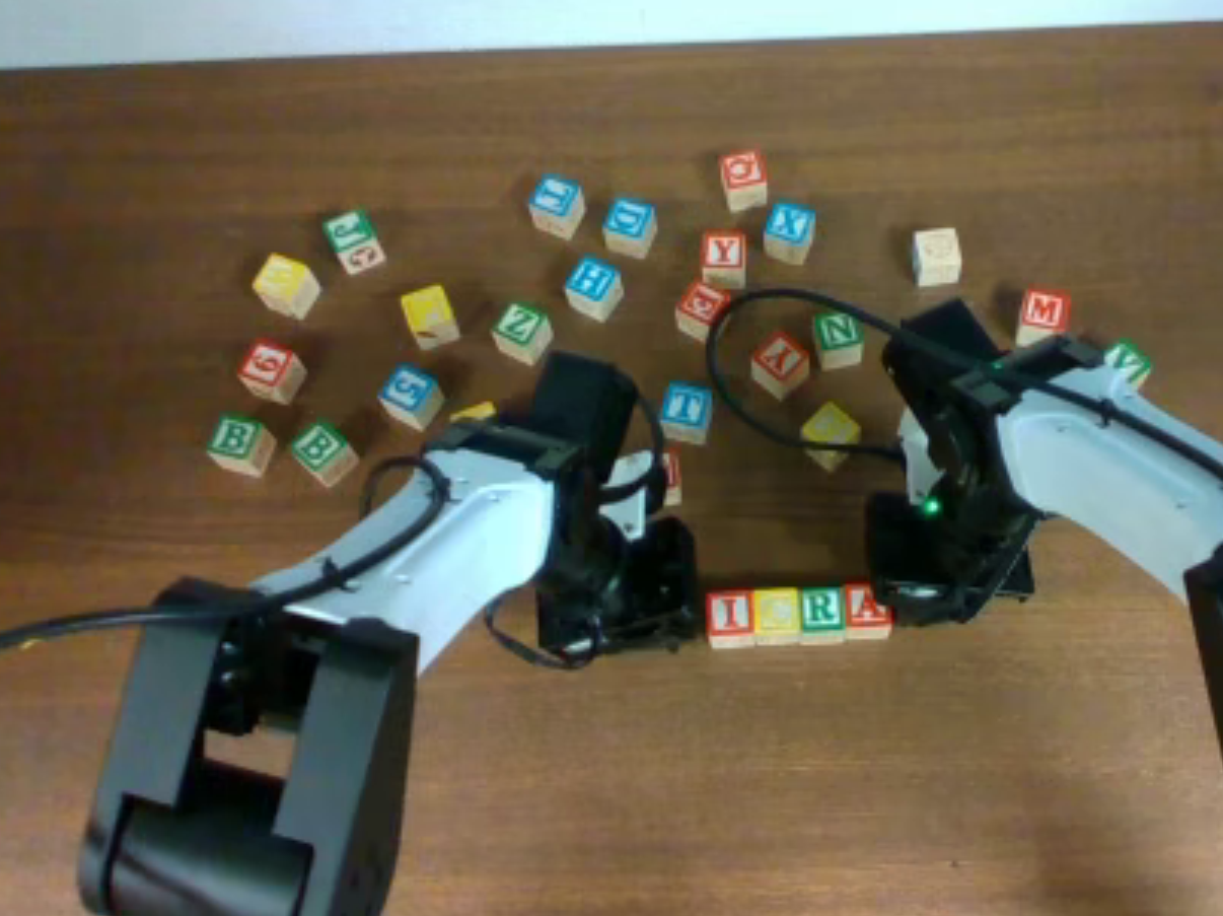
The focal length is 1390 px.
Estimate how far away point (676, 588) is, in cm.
82.1
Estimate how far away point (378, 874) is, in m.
0.503
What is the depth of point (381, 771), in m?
0.481
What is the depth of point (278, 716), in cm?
51.5
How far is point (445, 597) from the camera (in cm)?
56.6
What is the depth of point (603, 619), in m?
0.814
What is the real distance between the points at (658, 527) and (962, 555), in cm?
18.5
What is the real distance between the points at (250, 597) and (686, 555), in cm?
35.9
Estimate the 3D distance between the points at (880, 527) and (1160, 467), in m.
0.277
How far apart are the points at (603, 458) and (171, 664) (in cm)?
32.6
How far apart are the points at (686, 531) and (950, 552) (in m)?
0.160
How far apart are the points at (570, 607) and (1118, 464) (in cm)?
34.4
